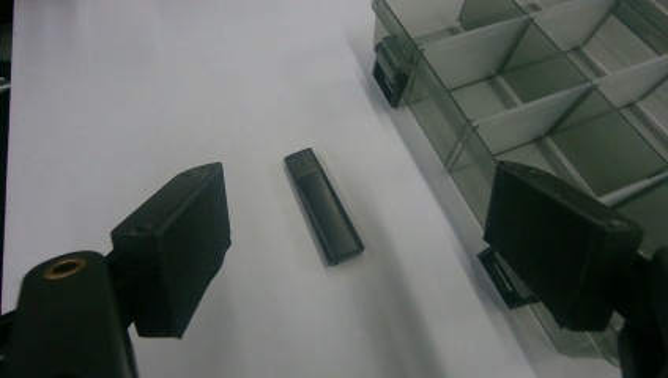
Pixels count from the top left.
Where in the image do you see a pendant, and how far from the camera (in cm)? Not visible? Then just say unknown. unknown
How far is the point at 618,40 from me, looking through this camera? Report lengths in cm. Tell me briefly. The point at 618,40 lies at roughly 21 centimetres from the camera.
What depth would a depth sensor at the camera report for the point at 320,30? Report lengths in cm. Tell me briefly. The estimated depth of the point at 320,30 from the camera is 23 centimetres.
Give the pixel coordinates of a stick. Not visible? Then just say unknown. 323,207
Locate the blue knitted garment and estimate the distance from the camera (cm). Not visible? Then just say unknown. unknown
